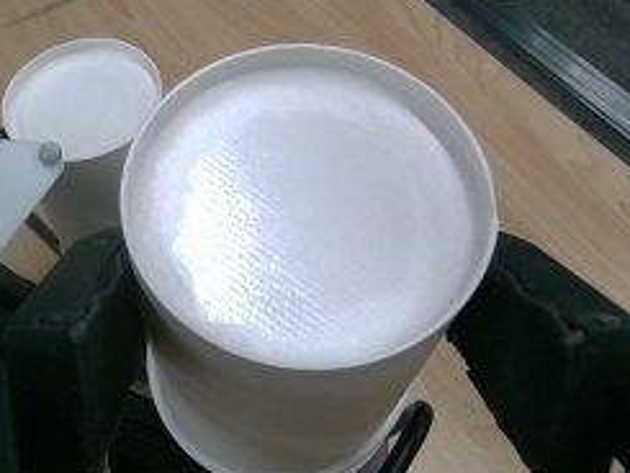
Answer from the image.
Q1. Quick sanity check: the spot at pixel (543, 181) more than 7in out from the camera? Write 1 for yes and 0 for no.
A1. 1

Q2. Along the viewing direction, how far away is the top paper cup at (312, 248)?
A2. Roughly 3.2in.

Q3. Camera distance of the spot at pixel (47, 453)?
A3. Roughly 2.7in.

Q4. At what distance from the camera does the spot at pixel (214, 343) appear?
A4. Roughly 2.8in.

